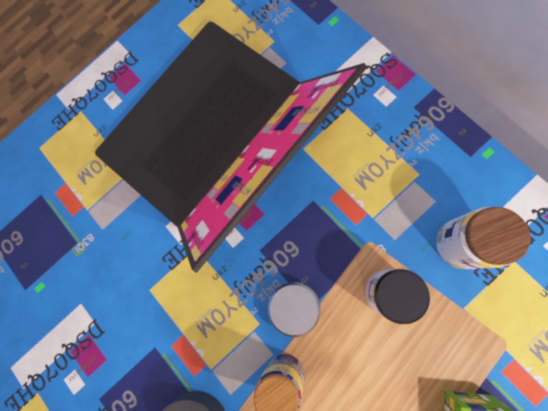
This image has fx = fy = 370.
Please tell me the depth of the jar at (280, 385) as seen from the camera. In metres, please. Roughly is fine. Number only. 0.48
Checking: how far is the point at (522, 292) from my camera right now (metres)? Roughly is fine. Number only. 0.58
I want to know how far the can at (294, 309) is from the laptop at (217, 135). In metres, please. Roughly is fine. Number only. 0.34
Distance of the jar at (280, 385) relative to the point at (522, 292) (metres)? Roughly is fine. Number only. 0.41
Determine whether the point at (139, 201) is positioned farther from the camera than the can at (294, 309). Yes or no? Yes.
